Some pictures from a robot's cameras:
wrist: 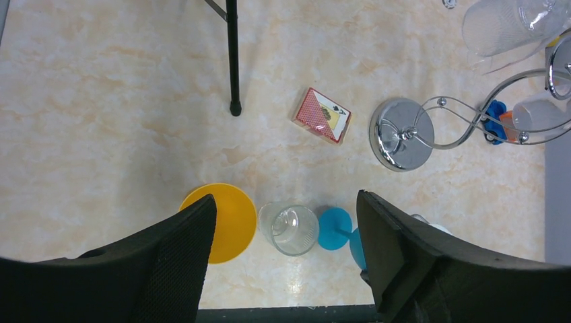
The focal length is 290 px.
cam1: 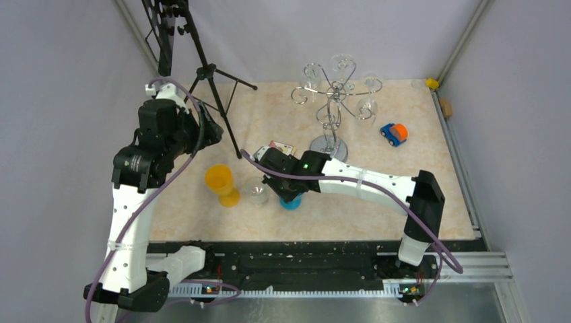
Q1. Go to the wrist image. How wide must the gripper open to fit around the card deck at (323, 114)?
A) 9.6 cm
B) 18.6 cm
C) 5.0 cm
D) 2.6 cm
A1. A

